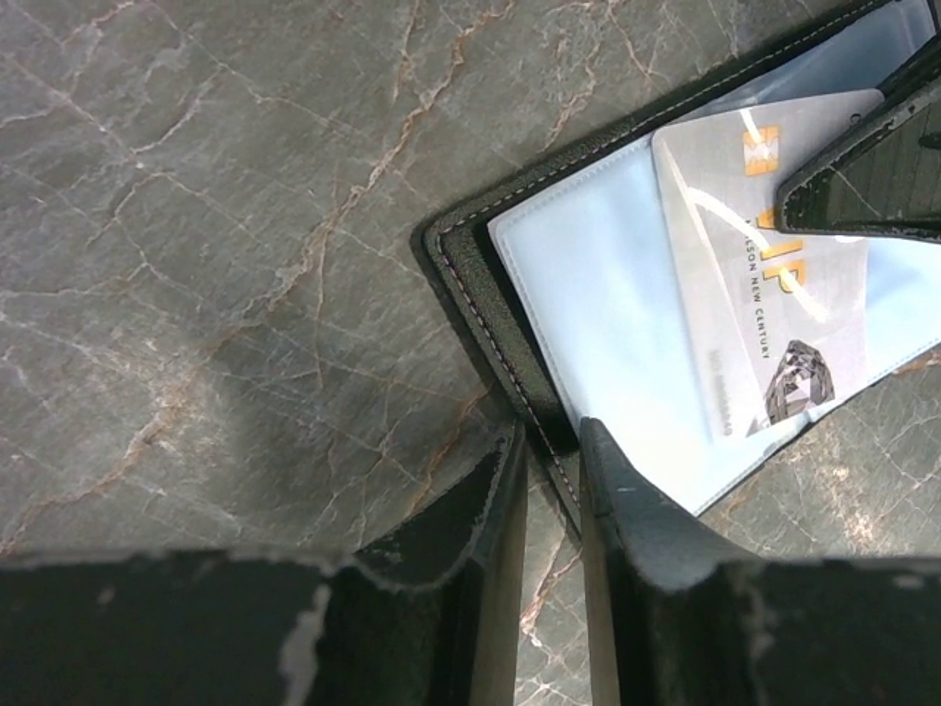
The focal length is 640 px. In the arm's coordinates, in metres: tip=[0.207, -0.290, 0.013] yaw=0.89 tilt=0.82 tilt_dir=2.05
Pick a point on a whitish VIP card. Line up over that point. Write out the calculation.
Whitish VIP card: at (772, 286)
Spot straight below the gripper: (543, 428)
Error right in the picture ≈ 0.064 m
Error up in the picture ≈ 0.034 m
Picture right, in the arm's axes = (cos(yaw), sin(yaw)) = (cos(0.89), sin(0.89)) = (0.629, 0.777)
Picture up, in the arm's axes = (-sin(yaw), cos(yaw)) = (-0.777, 0.629)
Move = error right · picture right + error up · picture up = 0.064 · (0.629, 0.777) + 0.034 · (-0.777, 0.629) = (0.014, 0.071) m
Goal = tip + move = (0.207, -0.290) + (0.014, 0.071) = (0.221, -0.219) m
Distance to move = √(0.014² + 0.071²) = 0.072 m
Lined up to begin with (within 0.02 m)? 0.072 ≥ 0.02, so no
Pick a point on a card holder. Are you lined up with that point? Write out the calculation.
Card holder: at (590, 180)
Spot straight below the gripper: (543, 428)
Error right in the picture ≈ 0.011 m
Error up in the picture ≈ 0.059 m
Picture right, in the arm's axes = (cos(yaw), sin(yaw)) = (cos(0.89), sin(0.89)) = (0.629, 0.777)
Picture up, in the arm's axes = (-sin(yaw), cos(yaw)) = (-0.777, 0.629)
Move = error right · picture right + error up · picture up = 0.011 · (0.629, 0.777) + 0.059 · (-0.777, 0.629) = (-0.039, 0.046) m
Goal = tip + move = (0.207, -0.290) + (-0.039, 0.046) = (0.168, -0.244) m
Distance to move = √((-0.039)² + 0.046²) = 0.060 m
Lined up (within 0.02 m)? 0.060 ≥ 0.02, so no
